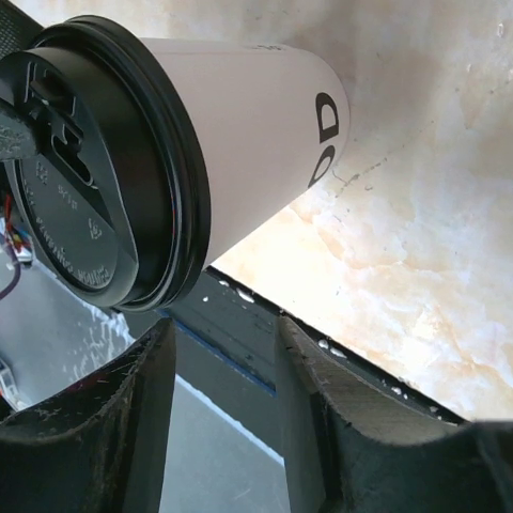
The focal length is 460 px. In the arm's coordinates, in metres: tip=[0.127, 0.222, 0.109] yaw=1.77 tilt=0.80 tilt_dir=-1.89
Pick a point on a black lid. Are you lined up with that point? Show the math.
Black lid: at (112, 186)
Spot straight below the gripper: (370, 227)
Gap right in the image ≈ -0.012 m
Gap up in the image ≈ 0.050 m
Image right, in the arm's axes = (cos(yaw), sin(yaw)) = (cos(1.77), sin(1.77)) = (-0.198, 0.980)
Image up, in the arm's axes = (-sin(yaw), cos(yaw)) = (-0.980, -0.198)
Move = gap right × image right + gap up × image up = -0.012 × (-0.198, 0.980) + 0.050 × (-0.980, -0.198) = (-0.047, -0.022) m
New position = tip + move = (0.127, 0.222) + (-0.047, -0.022) = (0.080, 0.200) m
Distance to move = √((-0.047)² + (-0.022)²) = 0.052 m
Lined up (within 0.02 m)? 0.052 ≥ 0.02, so no
